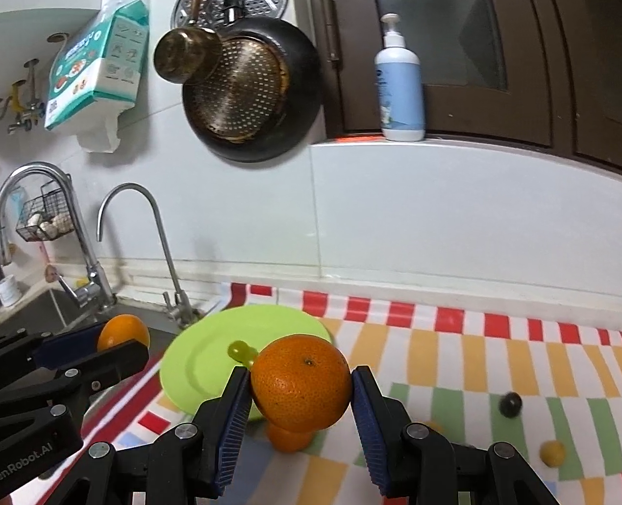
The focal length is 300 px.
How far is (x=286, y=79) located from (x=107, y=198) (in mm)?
267

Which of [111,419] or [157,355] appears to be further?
[157,355]

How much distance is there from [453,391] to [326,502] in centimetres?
18.4

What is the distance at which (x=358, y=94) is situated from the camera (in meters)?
0.42

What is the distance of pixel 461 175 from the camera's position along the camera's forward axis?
35.1 centimetres

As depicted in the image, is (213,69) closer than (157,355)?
Yes

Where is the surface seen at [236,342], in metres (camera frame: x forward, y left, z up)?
(0.354, 0.093, -0.110)

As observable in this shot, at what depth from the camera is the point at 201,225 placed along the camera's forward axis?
20.39 inches

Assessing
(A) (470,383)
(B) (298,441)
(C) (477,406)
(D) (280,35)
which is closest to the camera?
(B) (298,441)

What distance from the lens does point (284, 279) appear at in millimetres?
484

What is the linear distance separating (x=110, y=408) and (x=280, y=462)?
0.23 metres

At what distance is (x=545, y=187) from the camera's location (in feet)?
1.02

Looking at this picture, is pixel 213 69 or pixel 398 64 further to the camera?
pixel 213 69

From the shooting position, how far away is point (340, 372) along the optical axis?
104 millimetres

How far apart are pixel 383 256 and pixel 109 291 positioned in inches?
23.02

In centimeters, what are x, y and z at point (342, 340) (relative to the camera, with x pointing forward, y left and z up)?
(38.9, -4.3, -11.6)

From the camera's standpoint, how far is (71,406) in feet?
0.26

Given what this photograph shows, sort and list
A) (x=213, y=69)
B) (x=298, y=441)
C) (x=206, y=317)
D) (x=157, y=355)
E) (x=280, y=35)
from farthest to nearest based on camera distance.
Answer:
(x=206, y=317) > (x=157, y=355) > (x=213, y=69) > (x=280, y=35) > (x=298, y=441)

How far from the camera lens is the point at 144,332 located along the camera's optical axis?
152mm

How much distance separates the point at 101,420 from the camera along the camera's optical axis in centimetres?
25.9

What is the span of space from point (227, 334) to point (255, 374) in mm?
325

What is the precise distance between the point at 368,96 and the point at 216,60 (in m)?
0.23

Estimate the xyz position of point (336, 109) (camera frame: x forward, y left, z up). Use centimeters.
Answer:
(43.4, -4.1, 22.3)
